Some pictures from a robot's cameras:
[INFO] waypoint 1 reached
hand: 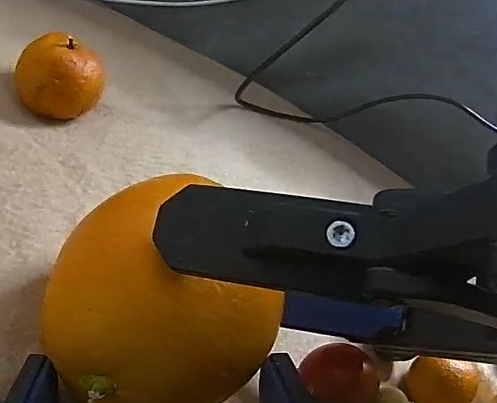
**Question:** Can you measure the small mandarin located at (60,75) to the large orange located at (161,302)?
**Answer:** 5.0 in

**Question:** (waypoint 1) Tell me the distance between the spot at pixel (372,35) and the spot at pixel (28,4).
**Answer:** 9.2 in

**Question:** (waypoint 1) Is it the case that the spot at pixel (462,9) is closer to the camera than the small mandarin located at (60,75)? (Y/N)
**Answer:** N

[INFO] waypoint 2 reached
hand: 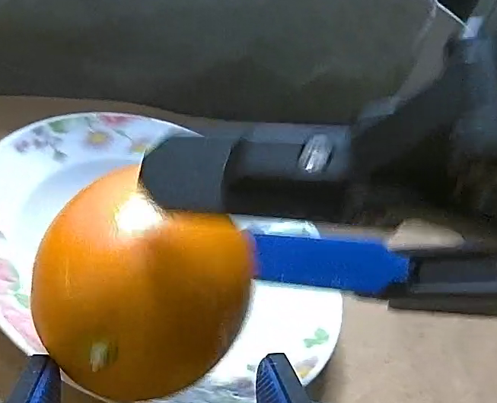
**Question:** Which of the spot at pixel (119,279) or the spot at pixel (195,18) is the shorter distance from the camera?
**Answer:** the spot at pixel (119,279)

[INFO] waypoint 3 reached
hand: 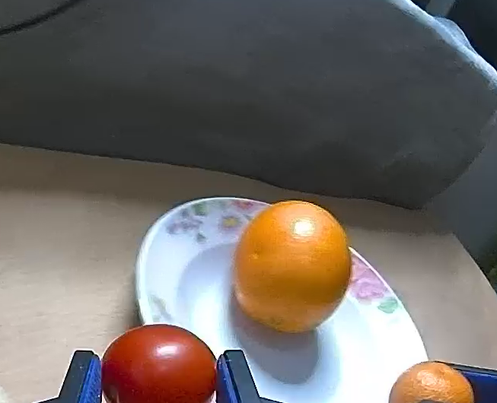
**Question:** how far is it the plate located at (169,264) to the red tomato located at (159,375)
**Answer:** 4.7 in

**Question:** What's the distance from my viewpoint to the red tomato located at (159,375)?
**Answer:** 4.4 in

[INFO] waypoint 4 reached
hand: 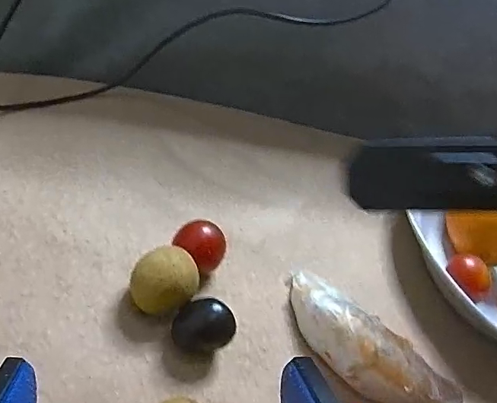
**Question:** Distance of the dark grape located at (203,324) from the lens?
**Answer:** 6.7 in

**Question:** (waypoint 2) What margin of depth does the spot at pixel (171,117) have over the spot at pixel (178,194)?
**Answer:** 10.2 in

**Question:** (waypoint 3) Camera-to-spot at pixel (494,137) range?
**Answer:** 19.9 in

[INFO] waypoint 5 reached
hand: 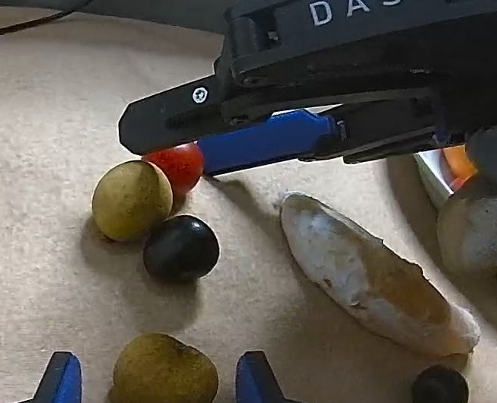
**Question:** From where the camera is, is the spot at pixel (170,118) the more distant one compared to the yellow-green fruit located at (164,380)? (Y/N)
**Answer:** Y

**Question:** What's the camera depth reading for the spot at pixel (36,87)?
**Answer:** 7.8 in

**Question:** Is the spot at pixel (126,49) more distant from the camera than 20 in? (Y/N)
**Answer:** N

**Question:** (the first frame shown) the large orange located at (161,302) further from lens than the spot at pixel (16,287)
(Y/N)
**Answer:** N

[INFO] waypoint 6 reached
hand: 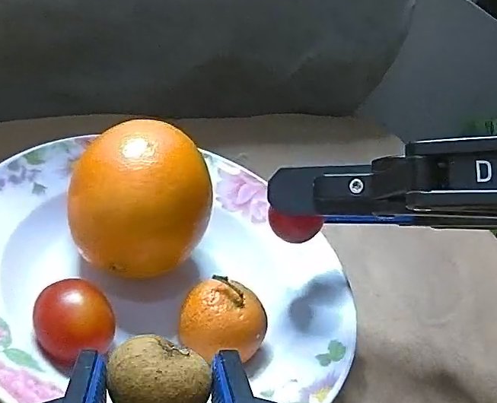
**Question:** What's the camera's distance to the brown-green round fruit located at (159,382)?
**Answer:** 4.1 in

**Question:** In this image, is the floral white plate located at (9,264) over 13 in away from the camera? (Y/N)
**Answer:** N

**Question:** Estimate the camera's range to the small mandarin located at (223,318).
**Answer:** 6.9 in

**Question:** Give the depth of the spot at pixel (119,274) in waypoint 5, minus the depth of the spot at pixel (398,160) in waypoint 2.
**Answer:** 3.2 in

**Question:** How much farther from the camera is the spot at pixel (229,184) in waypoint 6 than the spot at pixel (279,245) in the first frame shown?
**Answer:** 7.3 in

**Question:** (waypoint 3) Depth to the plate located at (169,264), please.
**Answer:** 9.0 in

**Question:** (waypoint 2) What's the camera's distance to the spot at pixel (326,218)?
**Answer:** 3.3 in

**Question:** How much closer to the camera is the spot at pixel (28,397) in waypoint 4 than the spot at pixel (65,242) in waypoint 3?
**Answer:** 5.3 in

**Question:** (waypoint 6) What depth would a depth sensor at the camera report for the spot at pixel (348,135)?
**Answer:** 16.7 in

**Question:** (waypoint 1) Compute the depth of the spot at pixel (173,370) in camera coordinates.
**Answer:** 3.6 in

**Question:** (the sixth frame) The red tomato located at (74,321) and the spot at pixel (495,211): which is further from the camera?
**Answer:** the red tomato located at (74,321)

